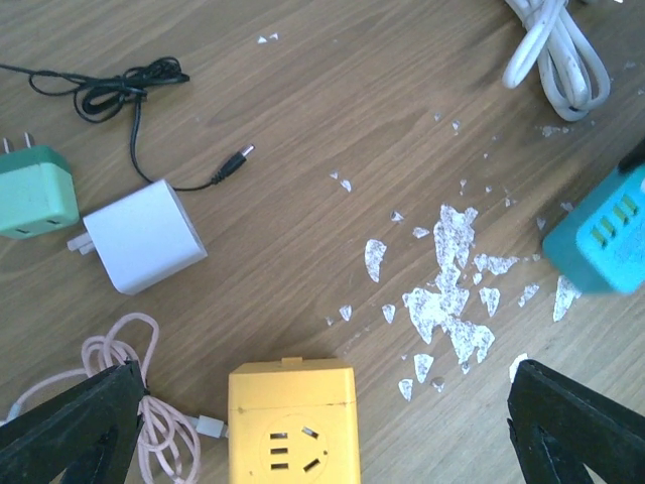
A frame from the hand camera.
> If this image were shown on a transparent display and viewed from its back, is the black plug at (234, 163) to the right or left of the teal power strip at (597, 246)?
right
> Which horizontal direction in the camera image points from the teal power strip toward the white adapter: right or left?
left
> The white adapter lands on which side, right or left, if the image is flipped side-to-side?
right
